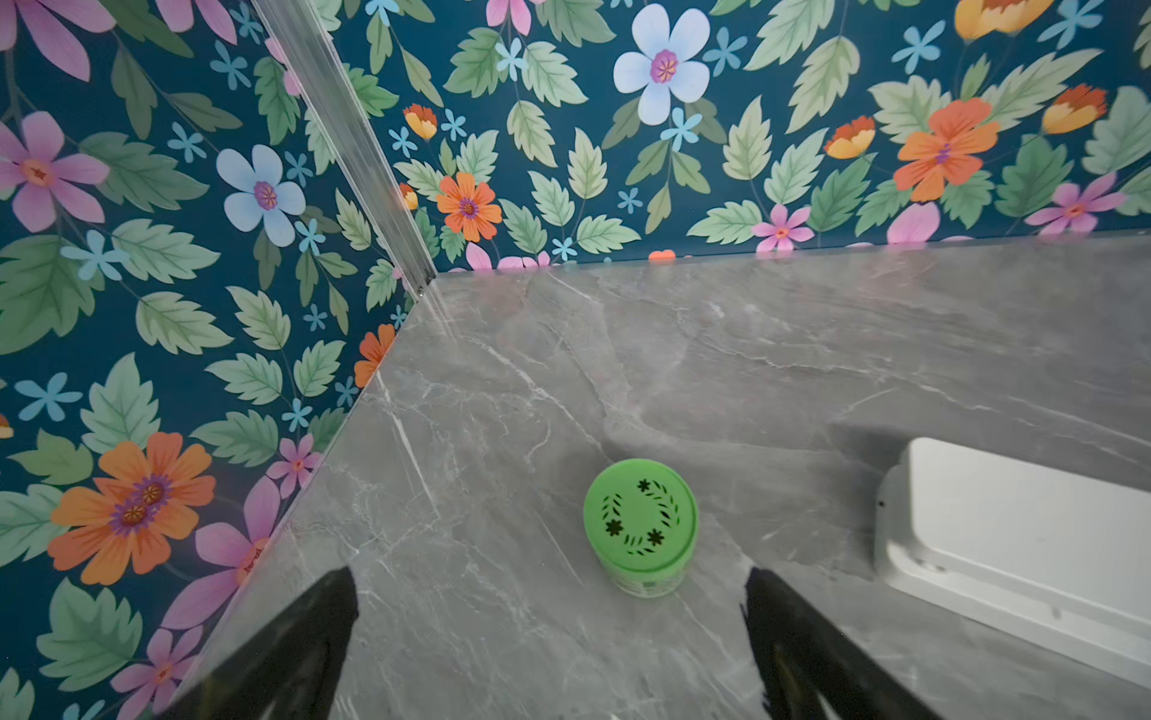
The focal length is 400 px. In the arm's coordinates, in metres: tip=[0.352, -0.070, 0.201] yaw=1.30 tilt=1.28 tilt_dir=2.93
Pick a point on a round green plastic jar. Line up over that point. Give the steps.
Round green plastic jar: at (642, 529)
Where the gripper would land: (621, 713)
Error right in the picture ≈ 0.025 m
Error up in the picture ≈ 0.072 m
Picture right, in the arm's axes = (cos(yaw), sin(yaw)) = (cos(1.30), sin(1.30)) = (0.267, 0.964)
Picture up, in the arm's axes = (-sin(yaw), cos(yaw)) = (-0.964, 0.267)
Move = error right × picture right + error up × picture up = 0.025 × (0.267, 0.964) + 0.072 × (-0.964, 0.267) = (-0.063, 0.043) m
New position = tip + move = (0.352, -0.070) + (-0.063, 0.043) = (0.289, -0.027) m
Distance to move = √((-0.063)² + 0.043²) = 0.076 m
Already lined up (within 0.02 m)? 0.076 ≥ 0.02, so no
